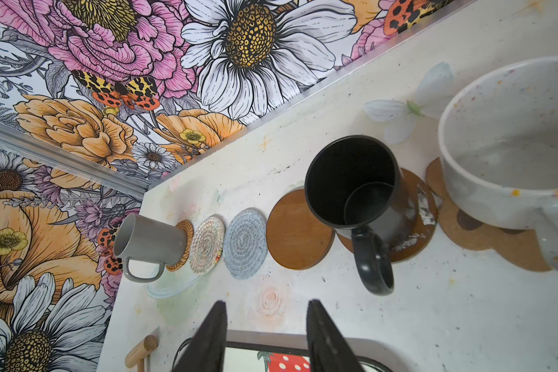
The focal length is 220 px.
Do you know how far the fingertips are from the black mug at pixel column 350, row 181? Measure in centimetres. 20.1
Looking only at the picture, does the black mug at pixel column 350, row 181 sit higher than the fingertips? yes
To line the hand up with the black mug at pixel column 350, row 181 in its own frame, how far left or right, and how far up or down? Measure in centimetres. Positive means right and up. (+10.2, -2.6)
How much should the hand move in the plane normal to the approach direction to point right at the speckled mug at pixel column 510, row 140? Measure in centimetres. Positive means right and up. (+21.9, +3.3)
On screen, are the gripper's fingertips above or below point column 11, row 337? above
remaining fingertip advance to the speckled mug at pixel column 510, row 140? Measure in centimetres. 12.8
